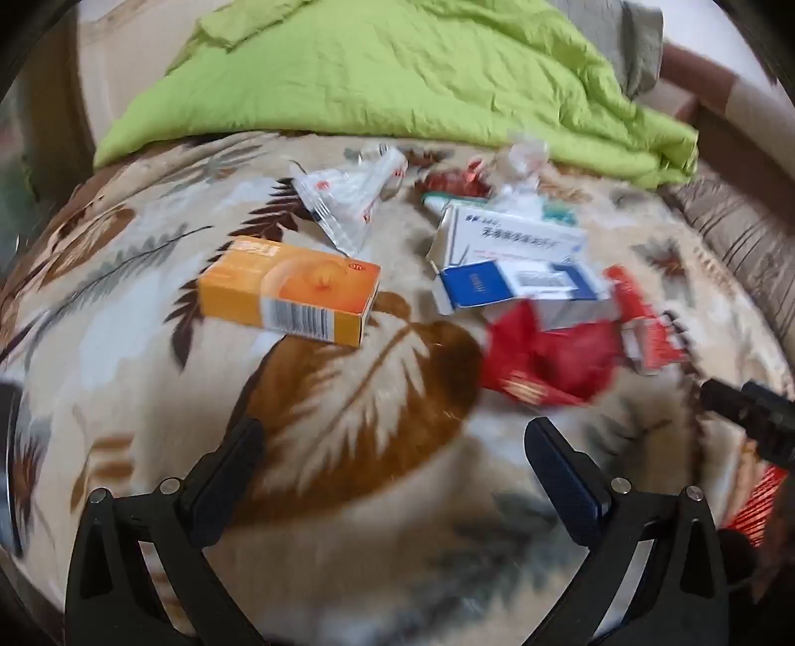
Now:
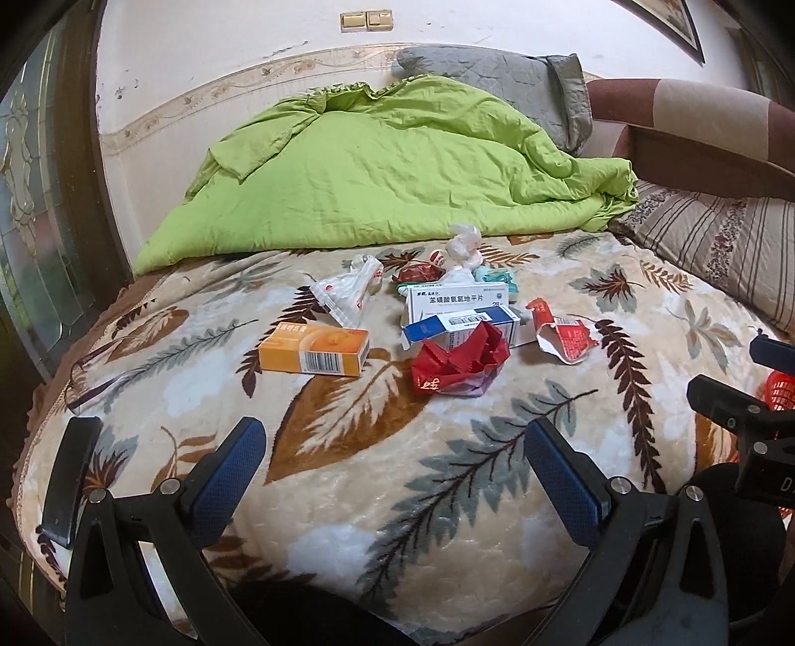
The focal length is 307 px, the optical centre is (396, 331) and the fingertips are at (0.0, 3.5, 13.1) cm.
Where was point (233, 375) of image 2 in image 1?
[162, 325]
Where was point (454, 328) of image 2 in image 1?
[526, 292]
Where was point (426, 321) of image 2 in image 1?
[478, 267]
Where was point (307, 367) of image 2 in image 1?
[273, 323]
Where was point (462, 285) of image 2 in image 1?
[530, 221]
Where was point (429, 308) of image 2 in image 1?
[479, 243]
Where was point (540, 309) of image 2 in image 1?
[628, 288]
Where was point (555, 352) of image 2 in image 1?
[639, 358]
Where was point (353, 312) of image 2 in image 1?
[357, 226]
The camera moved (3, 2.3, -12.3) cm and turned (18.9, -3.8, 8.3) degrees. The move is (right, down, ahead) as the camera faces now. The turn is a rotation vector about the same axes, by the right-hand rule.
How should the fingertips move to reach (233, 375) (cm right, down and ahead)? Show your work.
In image 1: (162, 325)
Lens distortion: significant, but it mostly cancels in the depth
With the camera's turn undone = (162, 325) rotated by (-18.9, 3.8, -8.3) degrees = (188, 461)
Parallax in y = 461 - 375 = 86 px
Pixels from centre = 461 - 331 = 130 px
Depth = (focal length * move down - pixels from centre * move ahead) / parallax = (307 * 2.3 - 130 * (-12.3)) / 86 = (706.1 - (-1599)) / 86 = 2305.1 / 86 = 26.8 cm
Right of the camera: about -15.9 cm
Down from the camera: about 4.4 cm
From the fingertips = (right, down, depth) - fingertips = (-15.9, 4.4, 26.8) - (0.0, 3.5, 13.1) = (-15.9, 0.9, 13.7) cm
Between the fingers? no
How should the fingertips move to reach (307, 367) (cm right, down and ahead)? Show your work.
In image 1: (273, 323)
Lens distortion: small
With the camera's turn undone = (273, 323) rotated by (-18.9, 3.8, -8.3) degrees = (298, 443)
Parallax in y = 443 - 367 = 76 px
Pixels from centre = 443 - 331 = 112 px
Depth = (focal length * move down - pixels from centre * move ahead) / parallax = (307 * 2.3 - 112 * (-12.3)) / 76 = (706.1 - (-1377.6)) / 76 = 2083.7 / 76 = 27.4 cm
Right of the camera: about -8.2 cm
Down from the camera: about 3.4 cm
From the fingertips = (right, down, depth) - fingertips = (-8.2, 3.4, 27.4) - (0.0, 3.5, 13.1) = (-8.2, -0.1, 14.3) cm
Between the fingers? no
